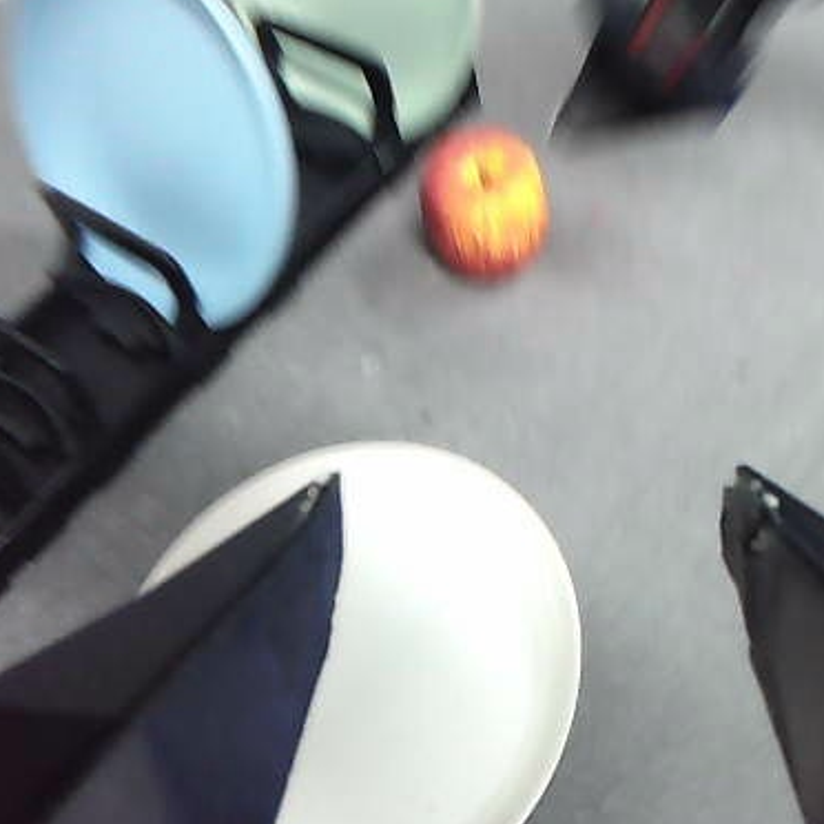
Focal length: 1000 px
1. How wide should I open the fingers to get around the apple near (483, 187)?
Around 6.7 cm
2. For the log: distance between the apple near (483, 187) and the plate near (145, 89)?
Around 18.9 cm
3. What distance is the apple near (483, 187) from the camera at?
Around 53.5 cm
